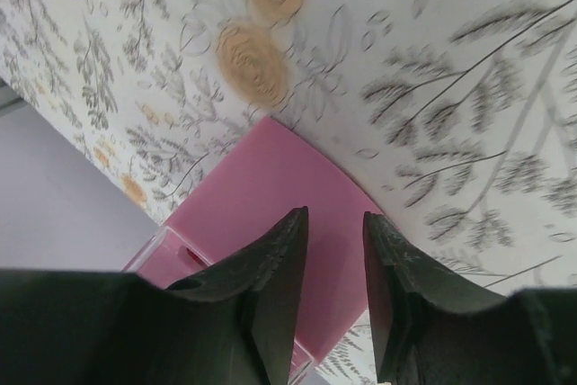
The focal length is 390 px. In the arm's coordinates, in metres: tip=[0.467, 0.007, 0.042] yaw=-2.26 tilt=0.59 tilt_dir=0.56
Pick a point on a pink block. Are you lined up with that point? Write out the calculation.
Pink block: at (273, 177)
Spot straight below the gripper: (368, 181)
Offset right in the picture ≈ -0.033 m
Offset up in the picture ≈ 0.004 m
Picture right, in the arm's axes = (cos(yaw), sin(yaw)) = (cos(-2.26), sin(-2.26)) = (-0.636, -0.772)
Picture up, in the arm's axes = (-sin(yaw), cos(yaw)) = (0.772, -0.636)
Move = offset right × picture right + offset up × picture up = -0.033 × (-0.636, -0.772) + 0.004 × (0.772, -0.636) = (0.024, 0.023) m
Goal = tip + move = (0.467, 0.007) + (0.024, 0.023) = (0.491, 0.030) m
Distance to move = √(0.024² + 0.023²) = 0.033 m
Lined up (within 0.02 m)? 0.033 ≥ 0.02, so no
